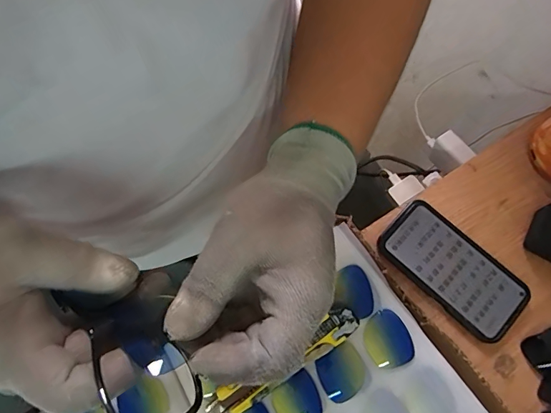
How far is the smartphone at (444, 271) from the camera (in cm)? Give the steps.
Opposite edges: (391, 222), (513, 323)
Real size across the line of sight ~ 17.8 cm
Apparent size = sqrt((513 - 391)**2 + (323 - 222)**2) = 158 px
Focal length ~ 420 px
Depth = focal length * real size / apparent size = 420 * 17.8 / 158 = 47.3 cm
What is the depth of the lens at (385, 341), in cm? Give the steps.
Opposite edges: (374, 313), (400, 366)
Real size across the line of sight ~ 5.5 cm
Apparent size = sqrt((400 - 374)**2 + (366 - 313)**2) = 59 px
Depth = focal length * real size / apparent size = 420 * 5.5 / 59 = 39.2 cm
